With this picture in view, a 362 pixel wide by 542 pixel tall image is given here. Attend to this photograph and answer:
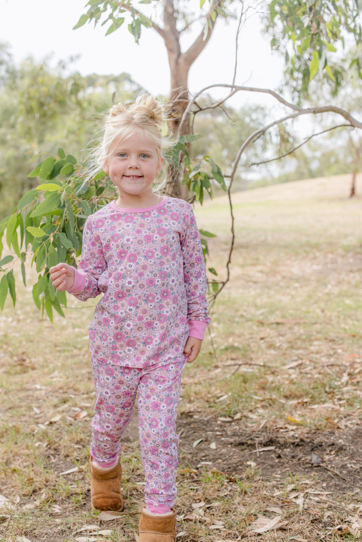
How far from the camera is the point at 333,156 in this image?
23.1m

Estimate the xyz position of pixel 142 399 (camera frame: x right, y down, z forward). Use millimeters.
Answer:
(-152, 513, 2021)

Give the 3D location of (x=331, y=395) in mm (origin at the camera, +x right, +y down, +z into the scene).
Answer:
(1043, 861, 3508)

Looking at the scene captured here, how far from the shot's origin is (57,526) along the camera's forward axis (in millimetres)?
2215

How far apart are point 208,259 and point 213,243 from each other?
2.53 metres

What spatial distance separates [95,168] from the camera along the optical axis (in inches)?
96.0

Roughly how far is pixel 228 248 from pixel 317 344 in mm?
6630

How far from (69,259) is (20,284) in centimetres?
552

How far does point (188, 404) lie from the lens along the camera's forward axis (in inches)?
137

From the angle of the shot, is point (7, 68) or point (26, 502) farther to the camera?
point (7, 68)

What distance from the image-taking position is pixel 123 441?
121 inches

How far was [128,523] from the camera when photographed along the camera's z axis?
2217 millimetres

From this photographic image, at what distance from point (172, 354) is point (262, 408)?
61.0 inches

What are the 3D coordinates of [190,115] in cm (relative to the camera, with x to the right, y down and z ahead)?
(6, -94, 306)

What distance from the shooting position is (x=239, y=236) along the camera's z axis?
1276 cm

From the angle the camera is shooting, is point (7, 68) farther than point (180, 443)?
Yes

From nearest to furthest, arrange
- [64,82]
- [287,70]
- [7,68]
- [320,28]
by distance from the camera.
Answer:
1. [320,28]
2. [287,70]
3. [64,82]
4. [7,68]

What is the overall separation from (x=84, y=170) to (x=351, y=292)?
16.5ft

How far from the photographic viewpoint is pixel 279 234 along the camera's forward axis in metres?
12.9

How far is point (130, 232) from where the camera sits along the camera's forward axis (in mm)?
2051

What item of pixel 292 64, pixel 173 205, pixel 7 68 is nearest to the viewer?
pixel 173 205

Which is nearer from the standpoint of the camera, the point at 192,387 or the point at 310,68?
the point at 310,68

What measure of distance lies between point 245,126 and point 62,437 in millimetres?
16491
